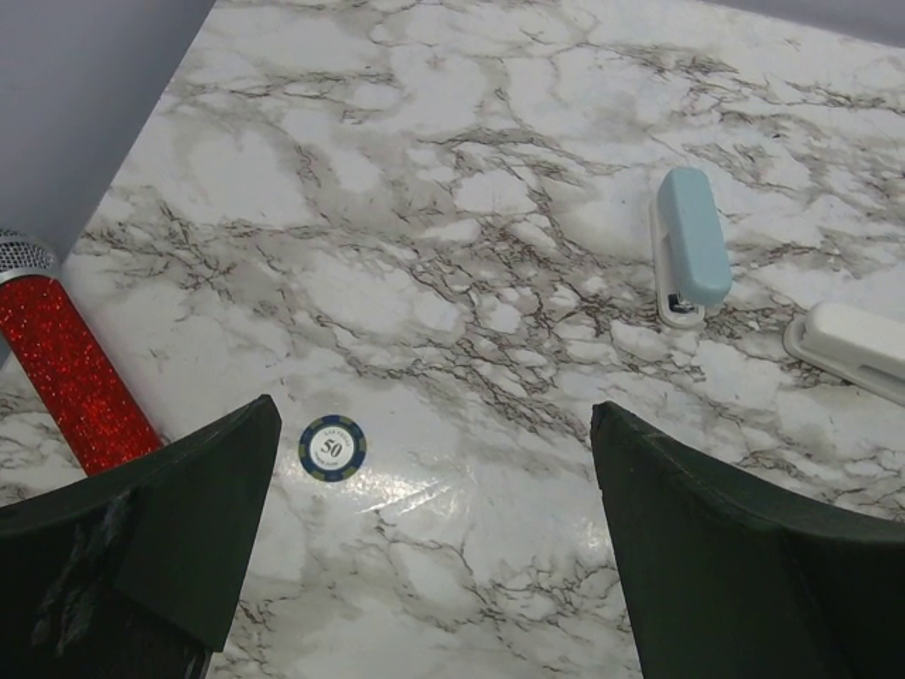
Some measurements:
- Does a 90 millimetres opening suffice to grasp the poker chip near (331, 444) across its width? (yes/no)
= Yes
- how far between the poker chip near (331, 444) and the blue stapler near (693, 269)
I need it in millimetres. Leave out the unit.
= 242
- How much length does the blue stapler near (693, 269) have? I need it in millimetres. Leave out the unit.
= 107
- camera to the poker chip near (331, 444) distance pls
I need it in millimetres. Leave out the unit.
= 332
- I want to know how far the blue stapler near (693, 269) is from the camera. I need it in millimetres. Leave out the unit.
= 333
